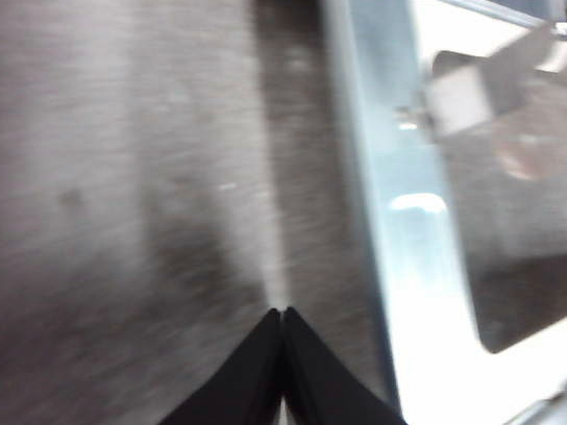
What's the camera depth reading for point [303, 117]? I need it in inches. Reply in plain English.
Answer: It's about 6.3 inches away.
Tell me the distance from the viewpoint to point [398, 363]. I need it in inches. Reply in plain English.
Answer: 4.2 inches from the camera.
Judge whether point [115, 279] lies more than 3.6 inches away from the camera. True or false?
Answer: True.
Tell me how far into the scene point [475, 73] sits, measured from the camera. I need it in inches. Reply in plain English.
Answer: The camera is 5.4 inches from point [475, 73].
